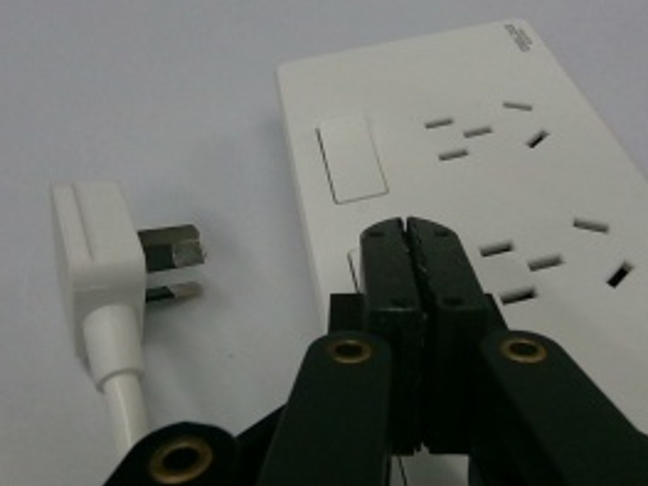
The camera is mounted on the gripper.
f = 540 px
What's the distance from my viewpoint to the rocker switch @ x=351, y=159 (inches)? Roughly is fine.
The camera is separated from the rocker switch @ x=351, y=159 by 6 inches.
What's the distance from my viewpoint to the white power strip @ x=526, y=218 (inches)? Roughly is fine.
The camera is separated from the white power strip @ x=526, y=218 by 5 inches.
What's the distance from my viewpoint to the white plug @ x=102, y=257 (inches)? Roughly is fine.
The camera is separated from the white plug @ x=102, y=257 by 5 inches.
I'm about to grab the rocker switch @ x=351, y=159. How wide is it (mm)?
Edge to edge, the rocker switch @ x=351, y=159 spans 13 millimetres.
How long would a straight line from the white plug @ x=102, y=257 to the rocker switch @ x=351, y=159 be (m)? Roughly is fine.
The rocker switch @ x=351, y=159 lies at a distance from the white plug @ x=102, y=257 of about 0.06 metres.
